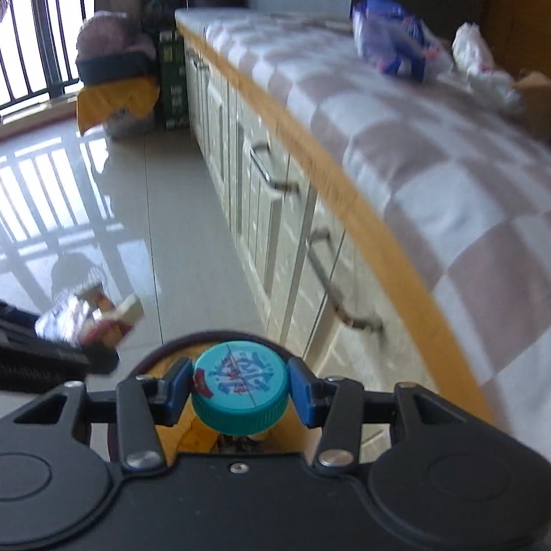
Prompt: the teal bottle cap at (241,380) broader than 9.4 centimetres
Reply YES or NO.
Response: NO.

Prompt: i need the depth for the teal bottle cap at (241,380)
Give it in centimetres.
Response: 13.1

